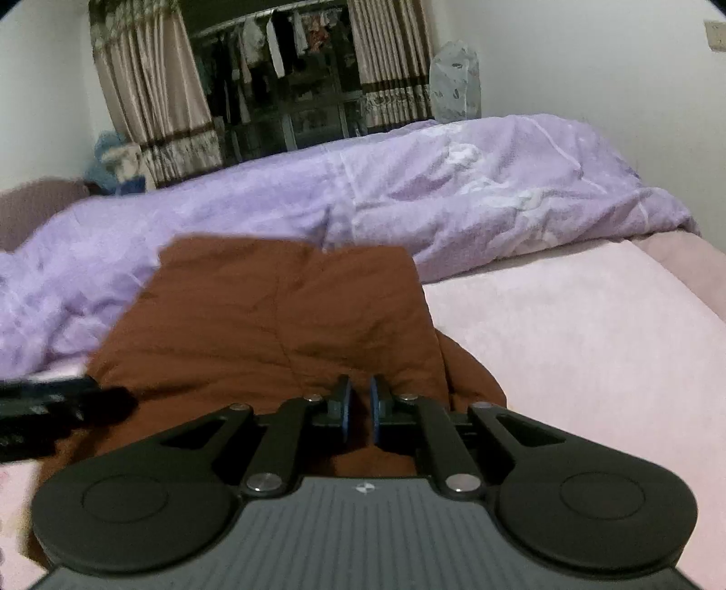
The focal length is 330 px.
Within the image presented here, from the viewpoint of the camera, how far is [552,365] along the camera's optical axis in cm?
22.9

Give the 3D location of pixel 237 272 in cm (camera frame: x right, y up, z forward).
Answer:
(-8.1, 1.9, 20.7)

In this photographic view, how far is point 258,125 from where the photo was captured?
118.84 inches

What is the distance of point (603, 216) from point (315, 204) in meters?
0.401

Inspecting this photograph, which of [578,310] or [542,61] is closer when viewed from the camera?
[578,310]

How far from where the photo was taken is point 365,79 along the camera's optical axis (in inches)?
77.28

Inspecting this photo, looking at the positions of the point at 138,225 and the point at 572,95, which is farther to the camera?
the point at 572,95

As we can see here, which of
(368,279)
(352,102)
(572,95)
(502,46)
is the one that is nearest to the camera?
(368,279)

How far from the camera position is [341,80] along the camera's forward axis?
2893 mm

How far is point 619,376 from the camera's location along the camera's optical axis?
7.90 inches

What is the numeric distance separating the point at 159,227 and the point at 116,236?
166 mm

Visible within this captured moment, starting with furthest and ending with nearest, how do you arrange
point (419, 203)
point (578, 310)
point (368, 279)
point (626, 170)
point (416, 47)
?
1. point (416, 47)
2. point (626, 170)
3. point (419, 203)
4. point (578, 310)
5. point (368, 279)

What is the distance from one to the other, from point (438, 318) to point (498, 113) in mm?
2045

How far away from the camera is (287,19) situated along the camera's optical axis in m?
2.094

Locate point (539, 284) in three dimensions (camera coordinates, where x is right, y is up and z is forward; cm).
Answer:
(17.8, 1.8, 31.3)

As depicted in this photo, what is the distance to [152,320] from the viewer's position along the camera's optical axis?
0.179 metres

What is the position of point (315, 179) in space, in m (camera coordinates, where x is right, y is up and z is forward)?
(-0.080, 0.199, 0.519)

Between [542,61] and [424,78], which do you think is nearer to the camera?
[542,61]

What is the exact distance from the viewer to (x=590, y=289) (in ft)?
0.948

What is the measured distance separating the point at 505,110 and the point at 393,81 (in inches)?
31.72

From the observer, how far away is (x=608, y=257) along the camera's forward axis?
0.325m

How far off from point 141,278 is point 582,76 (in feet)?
5.273

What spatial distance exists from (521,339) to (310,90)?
11.394 feet
